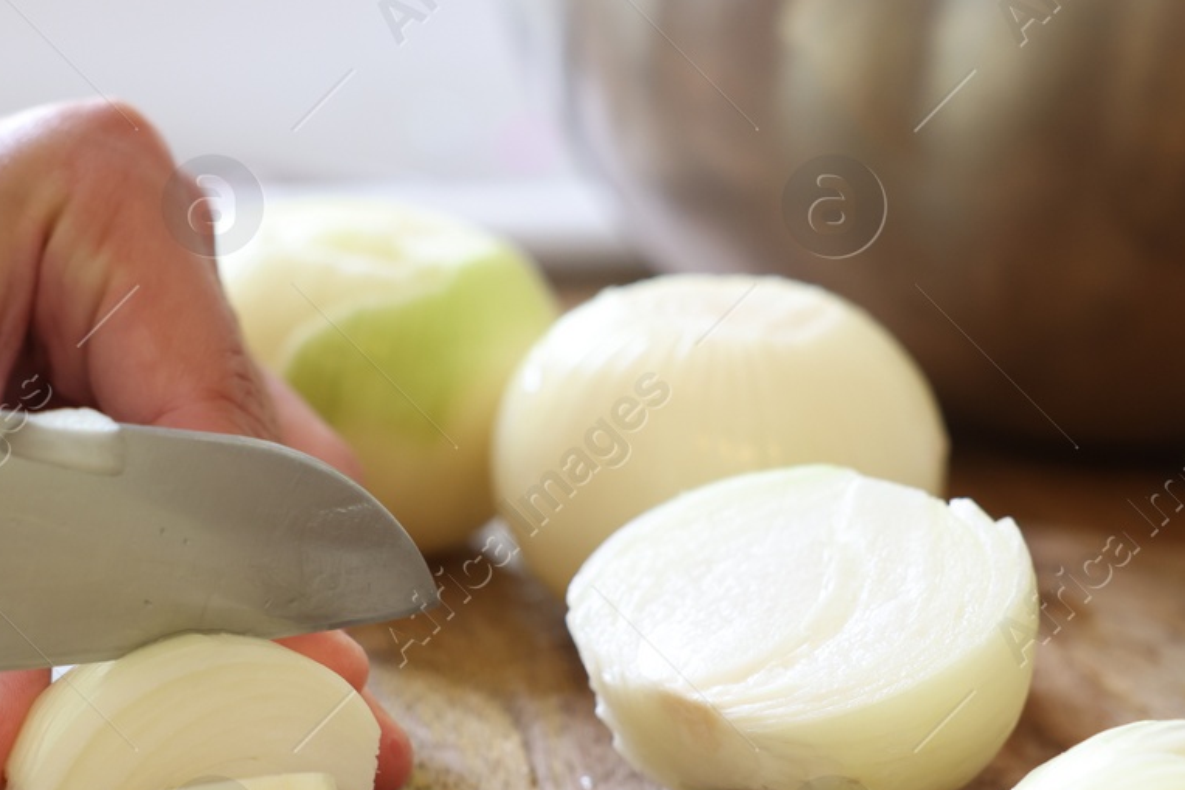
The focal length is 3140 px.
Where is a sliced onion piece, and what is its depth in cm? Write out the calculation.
Position in the image: (810, 646)
Opposite edges: (577, 641), (1029, 651)
Size in pixels = √((1029 - 577)² + (651 - 641)²) = 452 px
Physical size ≈ 7.0 cm
Distance = focal length × physical size / size in pixels = 3140 × 7.0 / 452 = 48.6 cm
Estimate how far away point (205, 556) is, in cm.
47.5
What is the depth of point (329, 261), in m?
0.588
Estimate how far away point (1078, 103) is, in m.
0.589
